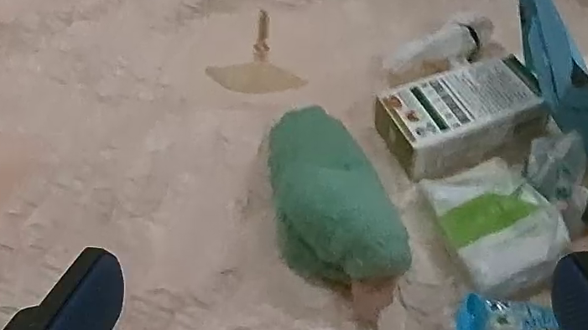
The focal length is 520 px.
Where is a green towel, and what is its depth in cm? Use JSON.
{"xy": [337, 221], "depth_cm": 22.2}
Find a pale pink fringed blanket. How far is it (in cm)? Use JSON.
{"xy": [30, 108], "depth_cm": 34.1}
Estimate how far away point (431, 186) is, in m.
0.27
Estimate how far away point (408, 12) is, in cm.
42.7
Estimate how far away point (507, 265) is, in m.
0.23
